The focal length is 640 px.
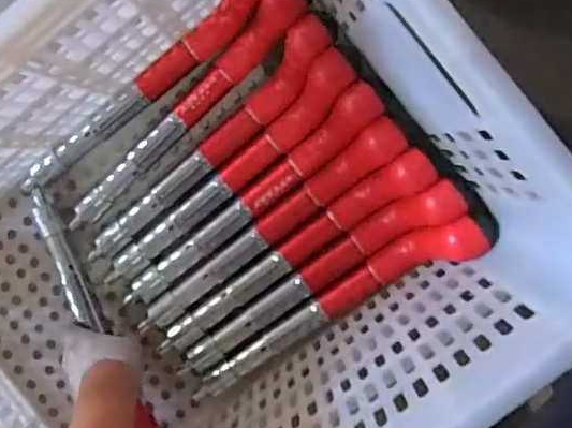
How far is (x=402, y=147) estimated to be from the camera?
1.795ft

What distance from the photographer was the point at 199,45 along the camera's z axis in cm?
61.2

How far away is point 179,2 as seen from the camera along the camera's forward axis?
516 mm

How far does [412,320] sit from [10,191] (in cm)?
42.1

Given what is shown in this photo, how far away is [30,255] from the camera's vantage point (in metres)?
0.666

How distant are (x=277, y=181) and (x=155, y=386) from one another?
10.22 inches

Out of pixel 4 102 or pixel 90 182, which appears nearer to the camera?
pixel 4 102

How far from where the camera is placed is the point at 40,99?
1.570 feet

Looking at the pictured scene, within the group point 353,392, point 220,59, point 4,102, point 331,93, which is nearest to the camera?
point 4,102

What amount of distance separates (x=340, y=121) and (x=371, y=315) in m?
0.184

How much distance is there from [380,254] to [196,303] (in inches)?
7.46

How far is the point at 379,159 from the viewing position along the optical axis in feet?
1.838

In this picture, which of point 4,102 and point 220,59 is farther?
point 220,59

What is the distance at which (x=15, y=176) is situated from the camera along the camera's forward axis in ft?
2.054

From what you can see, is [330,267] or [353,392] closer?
[353,392]

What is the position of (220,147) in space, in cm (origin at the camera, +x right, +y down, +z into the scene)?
(-6.5, -6.6, 62.3)

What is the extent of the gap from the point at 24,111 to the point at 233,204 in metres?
0.231

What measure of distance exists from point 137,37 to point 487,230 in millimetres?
334

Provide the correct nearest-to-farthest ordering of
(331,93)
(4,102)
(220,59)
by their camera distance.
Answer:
(4,102) → (331,93) → (220,59)

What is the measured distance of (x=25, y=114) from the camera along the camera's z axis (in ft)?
1.590

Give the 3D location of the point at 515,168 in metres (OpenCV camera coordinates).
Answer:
(0.144, -0.029, 0.424)

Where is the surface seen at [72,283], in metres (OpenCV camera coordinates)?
(-0.217, 0.071, 0.631)

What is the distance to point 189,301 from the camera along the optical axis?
651 mm
